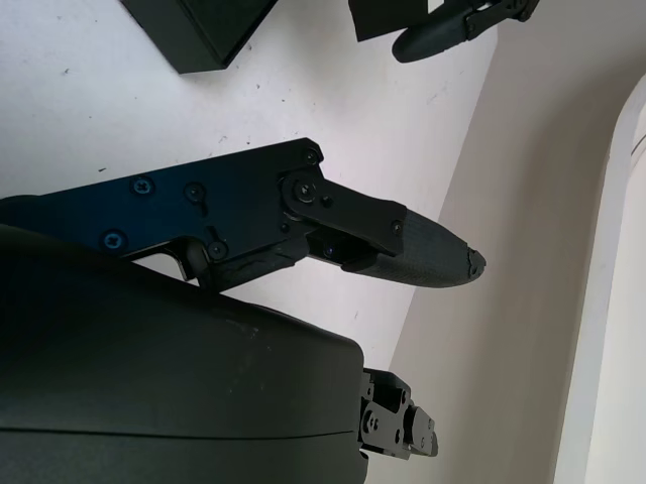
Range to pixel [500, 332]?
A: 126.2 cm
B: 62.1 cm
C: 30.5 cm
B
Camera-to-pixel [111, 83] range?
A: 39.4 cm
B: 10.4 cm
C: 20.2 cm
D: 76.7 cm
C
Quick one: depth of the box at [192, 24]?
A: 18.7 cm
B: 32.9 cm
A
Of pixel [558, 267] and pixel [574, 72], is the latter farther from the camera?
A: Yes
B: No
A
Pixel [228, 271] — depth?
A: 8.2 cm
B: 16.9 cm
A
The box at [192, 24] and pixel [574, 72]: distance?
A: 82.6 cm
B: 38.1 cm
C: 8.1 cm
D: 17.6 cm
A
